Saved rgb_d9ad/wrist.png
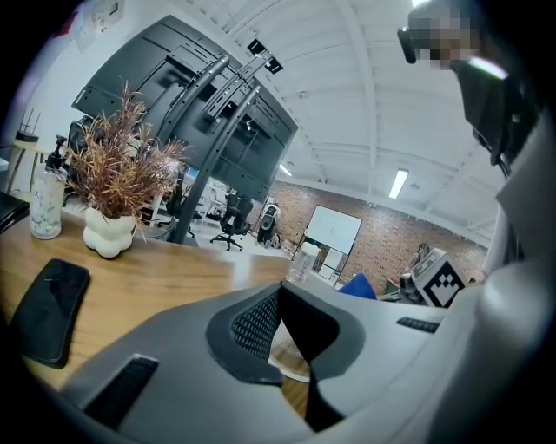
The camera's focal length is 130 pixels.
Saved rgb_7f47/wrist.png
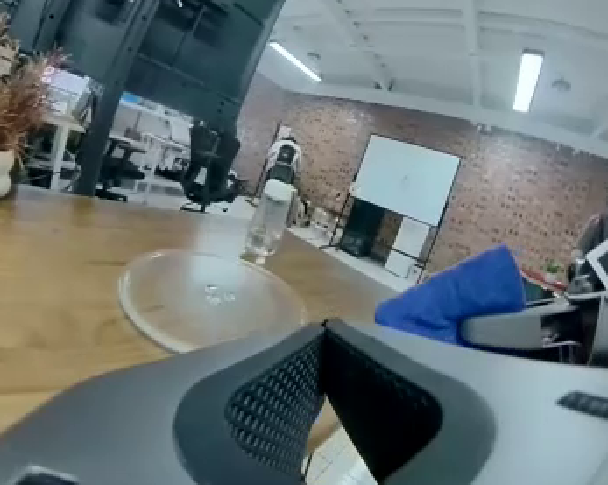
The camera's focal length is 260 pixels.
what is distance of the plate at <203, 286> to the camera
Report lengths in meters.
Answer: The camera is 0.36 m from the plate at <203, 286>.
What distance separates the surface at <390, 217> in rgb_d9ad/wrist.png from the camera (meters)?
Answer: The depth is 2.85 m.
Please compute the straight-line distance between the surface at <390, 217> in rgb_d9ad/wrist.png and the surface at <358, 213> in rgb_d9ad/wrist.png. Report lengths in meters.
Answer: It comes to 0.88 m.
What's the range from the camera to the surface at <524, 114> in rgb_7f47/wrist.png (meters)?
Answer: The camera is 2.53 m from the surface at <524, 114> in rgb_7f47/wrist.png.
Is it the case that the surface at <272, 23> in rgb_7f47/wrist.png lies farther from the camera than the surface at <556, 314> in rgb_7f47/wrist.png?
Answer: Yep
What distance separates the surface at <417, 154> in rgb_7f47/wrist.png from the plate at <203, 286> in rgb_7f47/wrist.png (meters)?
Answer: Around 3.03 m, point to point.
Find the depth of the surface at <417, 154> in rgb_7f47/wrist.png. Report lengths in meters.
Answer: 2.80 m from the camera.
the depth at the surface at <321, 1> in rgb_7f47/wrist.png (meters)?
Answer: The depth is 1.96 m.
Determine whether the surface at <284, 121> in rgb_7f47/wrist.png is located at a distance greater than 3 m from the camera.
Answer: Yep
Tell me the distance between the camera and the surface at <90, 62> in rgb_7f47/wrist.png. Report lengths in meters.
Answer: Looks like 0.49 m.
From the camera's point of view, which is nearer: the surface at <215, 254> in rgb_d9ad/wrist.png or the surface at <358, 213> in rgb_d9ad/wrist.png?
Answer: Looks like the surface at <215, 254> in rgb_d9ad/wrist.png.
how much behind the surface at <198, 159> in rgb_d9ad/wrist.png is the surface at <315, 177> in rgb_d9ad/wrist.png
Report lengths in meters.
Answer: 3.40 m behind.
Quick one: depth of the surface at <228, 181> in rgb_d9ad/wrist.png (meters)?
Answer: Roughly 0.63 m from the viewpoint.
